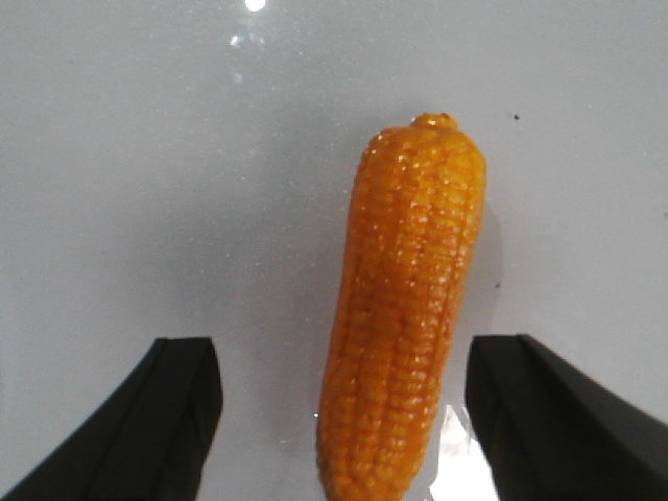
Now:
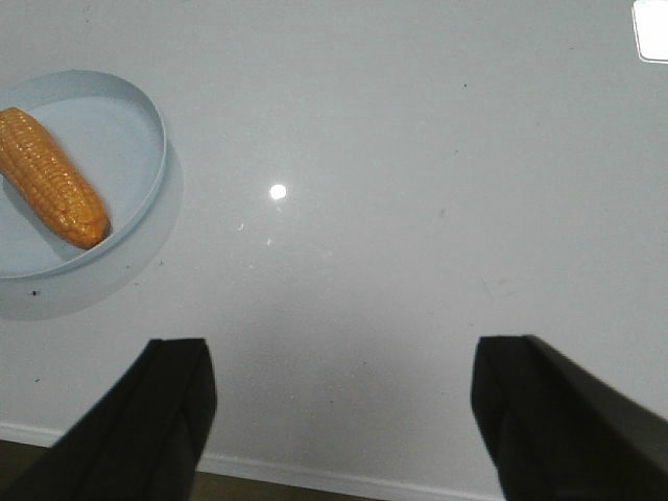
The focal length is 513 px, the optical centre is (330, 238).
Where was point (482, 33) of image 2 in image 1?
out of view
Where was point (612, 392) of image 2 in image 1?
on the gripper
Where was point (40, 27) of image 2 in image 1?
out of view
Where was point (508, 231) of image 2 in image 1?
hidden
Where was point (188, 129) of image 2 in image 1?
out of view
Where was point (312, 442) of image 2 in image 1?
out of view
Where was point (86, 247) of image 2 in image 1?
out of view
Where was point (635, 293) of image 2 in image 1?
out of view
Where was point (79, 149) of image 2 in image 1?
out of view
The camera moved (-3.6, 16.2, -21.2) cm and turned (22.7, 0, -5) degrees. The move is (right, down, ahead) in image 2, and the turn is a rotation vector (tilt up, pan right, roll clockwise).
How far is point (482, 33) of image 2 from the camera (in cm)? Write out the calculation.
Match in image 1: out of view, so can't triangulate
Depth by eye ≈ 43.7 cm
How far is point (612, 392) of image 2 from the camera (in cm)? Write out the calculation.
Match in image 1: it moves with the camera, so can't triangulate
Depth by eye ≈ 8.3 cm
